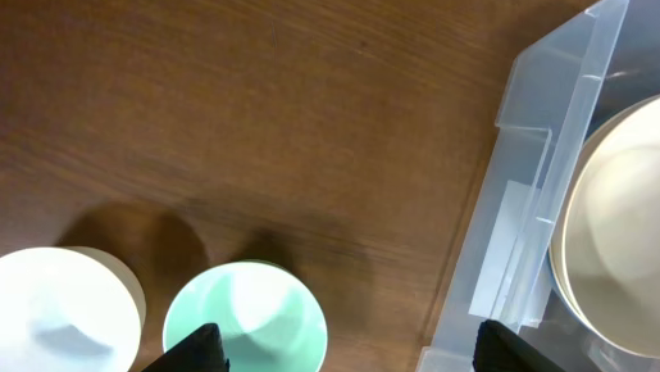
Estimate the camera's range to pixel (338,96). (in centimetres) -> 34.3 centimetres
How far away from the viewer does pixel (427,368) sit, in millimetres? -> 370 millimetres
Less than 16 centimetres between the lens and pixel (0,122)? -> no
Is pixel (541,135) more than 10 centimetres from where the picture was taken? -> yes
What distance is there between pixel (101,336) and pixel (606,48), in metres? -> 0.411 metres
